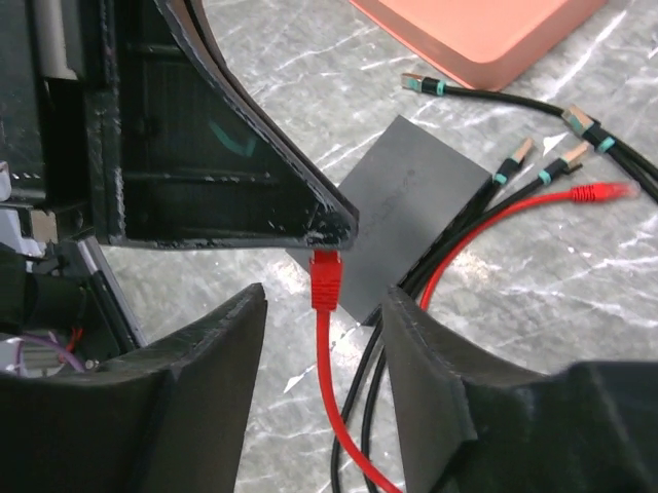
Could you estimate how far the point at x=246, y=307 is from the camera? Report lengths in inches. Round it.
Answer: 5 inches.
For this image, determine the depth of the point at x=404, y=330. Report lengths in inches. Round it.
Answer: 4 inches.
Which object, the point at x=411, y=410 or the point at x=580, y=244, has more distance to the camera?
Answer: The point at x=580, y=244.
